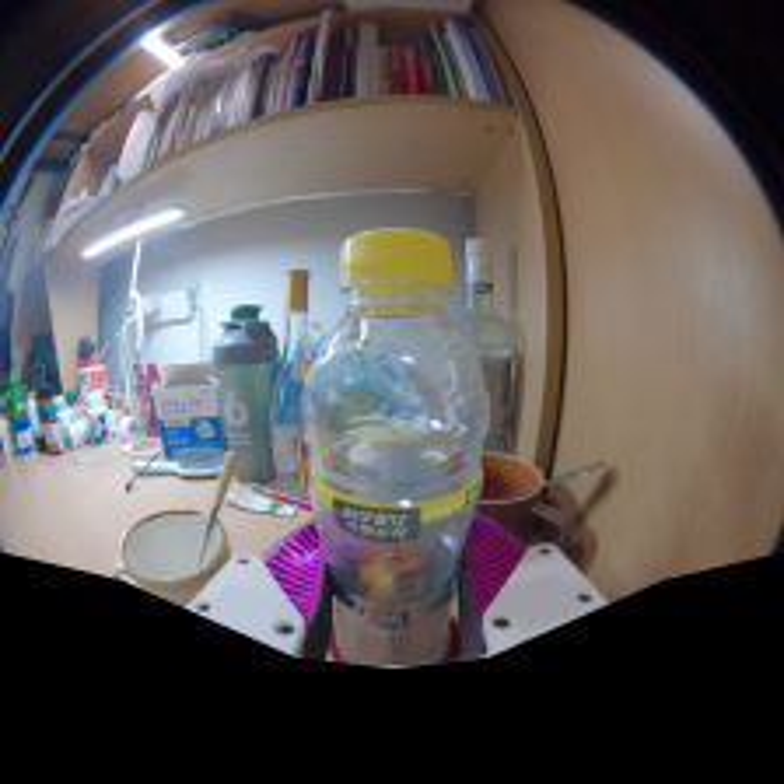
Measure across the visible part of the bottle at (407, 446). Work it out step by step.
Actual span ≈ 4.9 cm
Edges: (309, 446), (481, 446)
Apparent span = 481 − 309 = 172 px
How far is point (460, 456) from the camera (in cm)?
8.1
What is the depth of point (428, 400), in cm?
7.7
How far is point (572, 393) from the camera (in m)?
0.24
